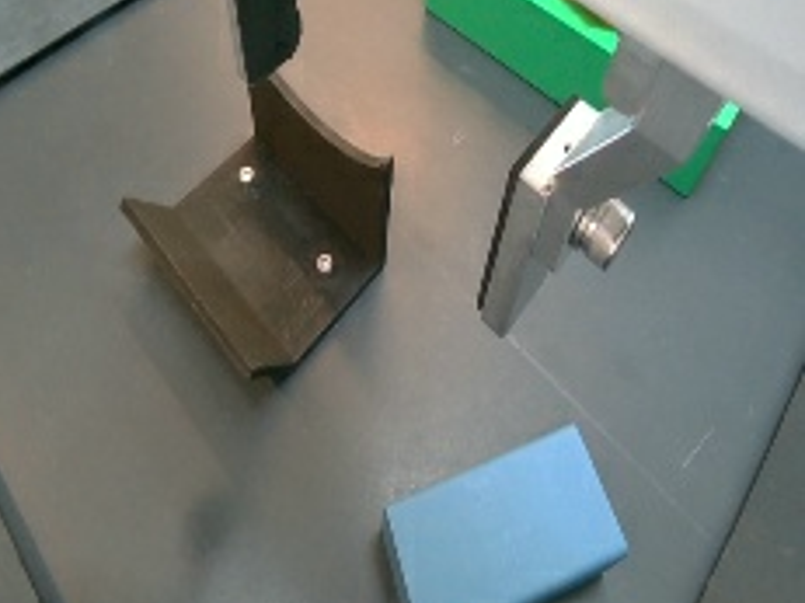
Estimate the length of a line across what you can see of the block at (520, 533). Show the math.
Actual size ≈ 10.0 cm
Edge pixels: (399, 586), (603, 497)
Size in pixels = √((603 − 399)² + (586 − 497)²) = 223 px
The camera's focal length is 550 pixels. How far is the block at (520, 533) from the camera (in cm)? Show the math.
Depth = focal length × actual size / size in pixels = 550 × 10.0 / 223 = 24.7 cm
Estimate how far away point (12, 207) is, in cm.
36.3
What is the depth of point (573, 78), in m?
0.389
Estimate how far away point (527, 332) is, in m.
0.325
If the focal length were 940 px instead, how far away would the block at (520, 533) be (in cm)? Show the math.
Depth = focal length × actual size / size in pixels = 940 × 10.0 / 223 = 42.2 cm
